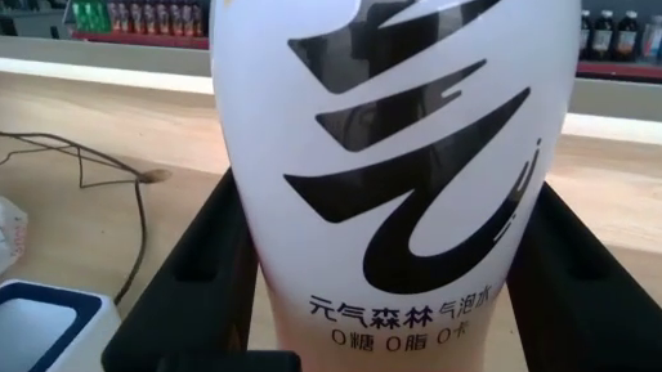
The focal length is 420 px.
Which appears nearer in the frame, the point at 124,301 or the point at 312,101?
the point at 312,101

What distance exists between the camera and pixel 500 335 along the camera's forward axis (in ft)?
1.13

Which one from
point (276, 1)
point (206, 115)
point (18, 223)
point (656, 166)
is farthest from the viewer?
point (206, 115)

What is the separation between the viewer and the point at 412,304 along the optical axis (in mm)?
82

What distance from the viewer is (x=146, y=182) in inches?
24.99

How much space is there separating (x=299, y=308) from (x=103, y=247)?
0.46m

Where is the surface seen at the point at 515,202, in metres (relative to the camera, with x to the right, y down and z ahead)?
(0.034, 0.003, 0.076)

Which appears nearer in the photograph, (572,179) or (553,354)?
(553,354)

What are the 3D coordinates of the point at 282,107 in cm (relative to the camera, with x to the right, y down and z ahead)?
(-0.7, -1.2, 6.6)

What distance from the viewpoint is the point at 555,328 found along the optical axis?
77mm

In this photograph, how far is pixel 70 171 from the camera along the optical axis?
26.06 inches

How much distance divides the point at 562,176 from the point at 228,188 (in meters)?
0.41

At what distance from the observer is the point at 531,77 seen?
6.3 cm

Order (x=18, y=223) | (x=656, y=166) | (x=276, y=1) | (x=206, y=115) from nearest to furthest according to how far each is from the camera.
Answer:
(x=276, y=1), (x=656, y=166), (x=18, y=223), (x=206, y=115)

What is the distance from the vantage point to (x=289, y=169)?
72 mm

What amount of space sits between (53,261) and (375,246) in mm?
488

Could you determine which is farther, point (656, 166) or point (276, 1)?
point (656, 166)

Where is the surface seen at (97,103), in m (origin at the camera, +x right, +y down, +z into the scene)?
(-0.381, -0.135, 0.696)

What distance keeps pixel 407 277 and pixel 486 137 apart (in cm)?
2.9

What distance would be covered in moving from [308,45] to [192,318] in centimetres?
4.9

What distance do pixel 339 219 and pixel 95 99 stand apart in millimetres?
745

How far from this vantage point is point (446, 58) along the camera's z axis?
0.06 meters

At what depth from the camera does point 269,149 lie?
72 mm
